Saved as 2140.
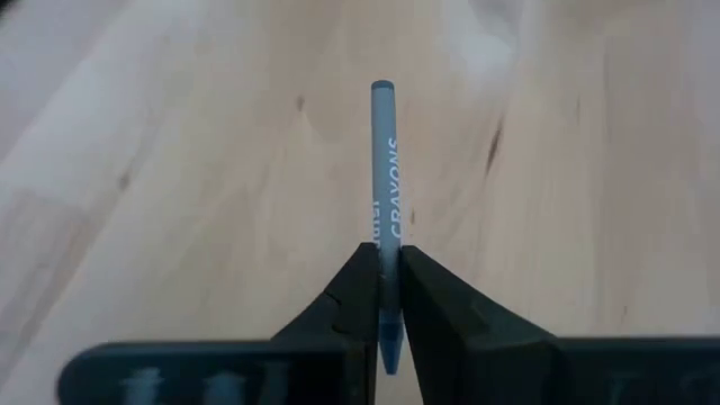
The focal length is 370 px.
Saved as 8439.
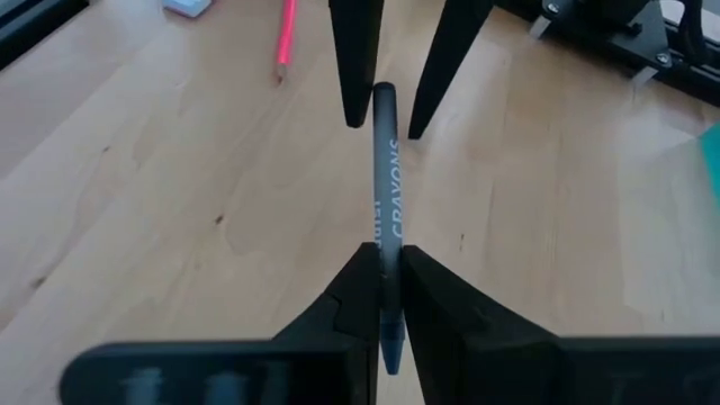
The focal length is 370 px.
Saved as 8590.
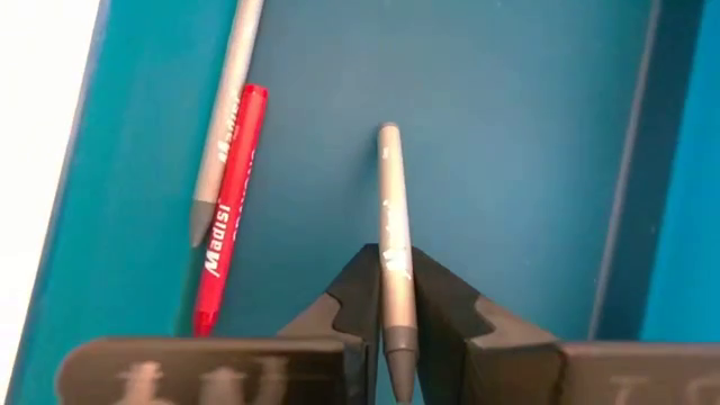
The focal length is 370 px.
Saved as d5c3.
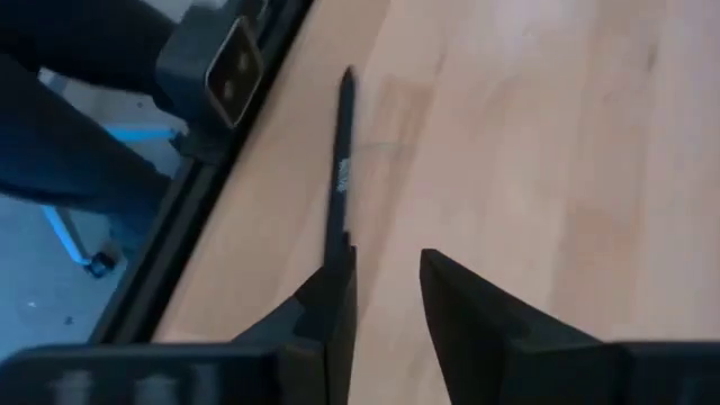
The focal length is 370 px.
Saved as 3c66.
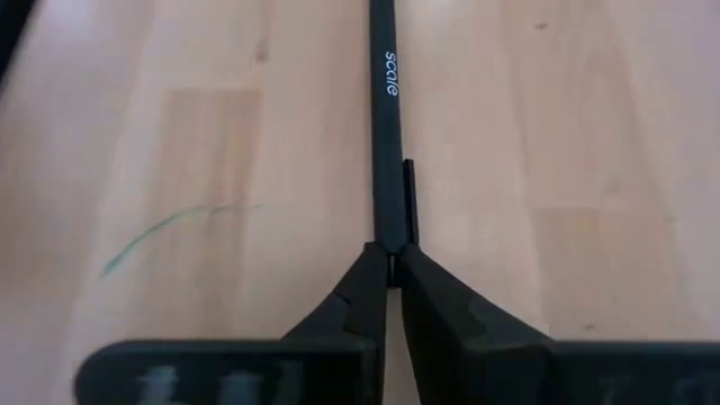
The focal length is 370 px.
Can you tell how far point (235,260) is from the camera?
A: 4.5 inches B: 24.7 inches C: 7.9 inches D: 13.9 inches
A: 4.5 inches
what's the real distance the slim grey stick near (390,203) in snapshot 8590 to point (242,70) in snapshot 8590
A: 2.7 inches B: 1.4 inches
A: 2.7 inches
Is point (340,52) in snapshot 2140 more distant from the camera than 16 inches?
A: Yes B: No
B: No
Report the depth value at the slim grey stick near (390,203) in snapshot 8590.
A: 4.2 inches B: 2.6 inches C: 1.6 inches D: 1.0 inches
A: 4.2 inches
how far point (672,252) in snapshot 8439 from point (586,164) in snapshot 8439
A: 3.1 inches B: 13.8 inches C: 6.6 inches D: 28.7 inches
A: 3.1 inches
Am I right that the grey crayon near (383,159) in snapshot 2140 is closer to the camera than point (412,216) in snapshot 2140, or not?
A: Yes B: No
A: Yes
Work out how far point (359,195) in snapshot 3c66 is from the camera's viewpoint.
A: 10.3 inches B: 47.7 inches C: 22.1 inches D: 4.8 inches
D: 4.8 inches
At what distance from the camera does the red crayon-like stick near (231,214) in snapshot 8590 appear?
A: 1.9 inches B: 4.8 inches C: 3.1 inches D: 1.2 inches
B: 4.8 inches
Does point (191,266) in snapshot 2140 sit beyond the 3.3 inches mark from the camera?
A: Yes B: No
A: Yes
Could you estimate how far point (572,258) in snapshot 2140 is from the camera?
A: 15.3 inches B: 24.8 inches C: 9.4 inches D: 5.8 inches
D: 5.8 inches
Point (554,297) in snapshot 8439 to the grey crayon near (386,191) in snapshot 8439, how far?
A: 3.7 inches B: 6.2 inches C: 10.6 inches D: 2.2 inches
B: 6.2 inches
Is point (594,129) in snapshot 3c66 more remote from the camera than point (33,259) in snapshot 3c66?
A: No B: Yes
B: Yes
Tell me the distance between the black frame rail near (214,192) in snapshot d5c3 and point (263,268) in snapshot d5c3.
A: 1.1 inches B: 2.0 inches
B: 2.0 inches
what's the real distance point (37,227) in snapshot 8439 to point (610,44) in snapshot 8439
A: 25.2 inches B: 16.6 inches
B: 16.6 inches
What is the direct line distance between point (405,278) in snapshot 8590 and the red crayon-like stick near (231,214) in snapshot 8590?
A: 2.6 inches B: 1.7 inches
A: 2.6 inches
